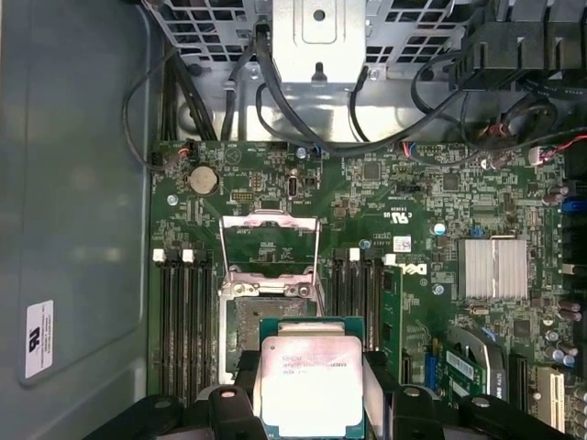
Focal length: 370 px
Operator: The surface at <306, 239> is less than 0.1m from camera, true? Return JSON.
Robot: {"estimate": false}
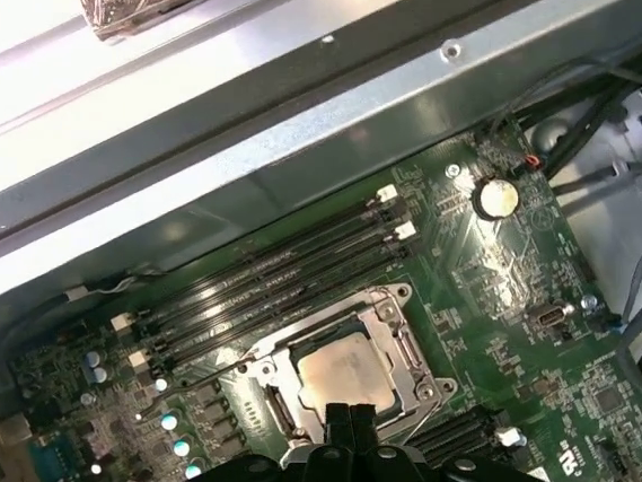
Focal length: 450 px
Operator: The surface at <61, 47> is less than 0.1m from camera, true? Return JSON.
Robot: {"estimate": false}
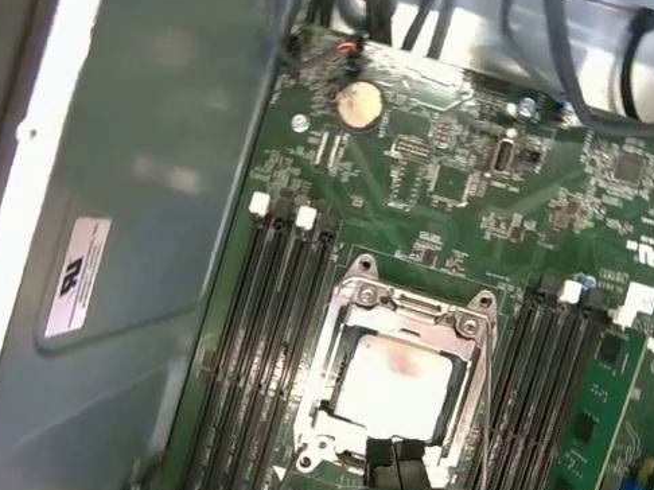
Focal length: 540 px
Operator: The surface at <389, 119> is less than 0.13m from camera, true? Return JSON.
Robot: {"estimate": false}
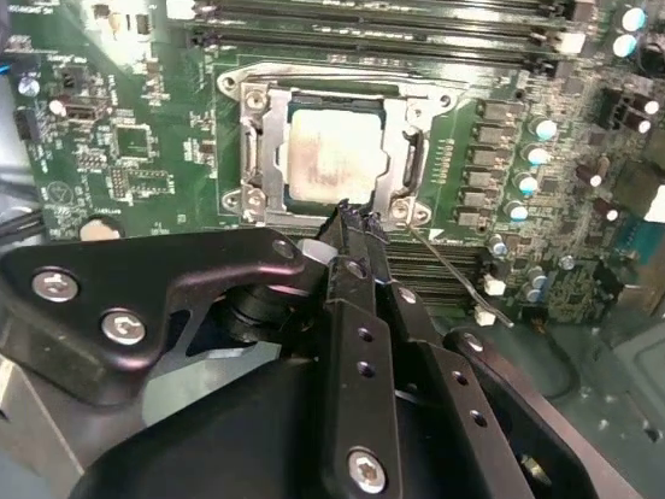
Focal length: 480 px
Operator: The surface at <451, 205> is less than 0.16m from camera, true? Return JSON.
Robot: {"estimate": false}
